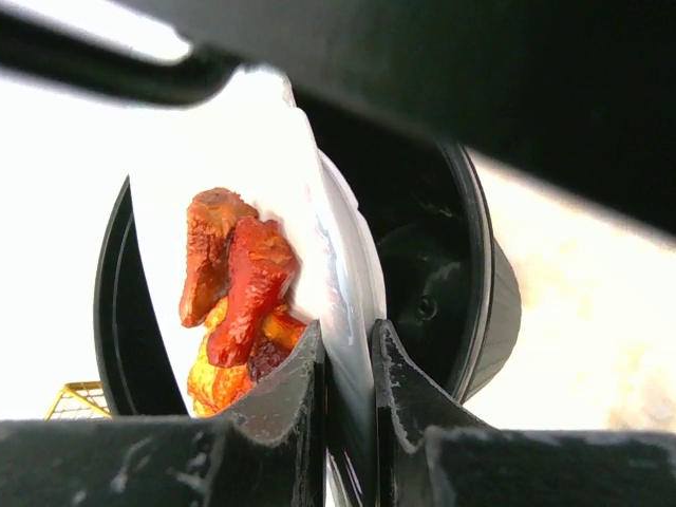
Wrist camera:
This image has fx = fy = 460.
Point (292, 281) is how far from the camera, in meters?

About 0.180 m.

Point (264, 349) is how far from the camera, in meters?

It's 0.180 m away.

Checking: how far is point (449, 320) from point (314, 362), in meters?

Roughly 0.341 m in a straight line.

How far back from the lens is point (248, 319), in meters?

It's 0.176 m away.

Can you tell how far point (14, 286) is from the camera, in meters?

0.517 m, roughly.

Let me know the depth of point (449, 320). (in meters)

About 0.420 m from the camera.

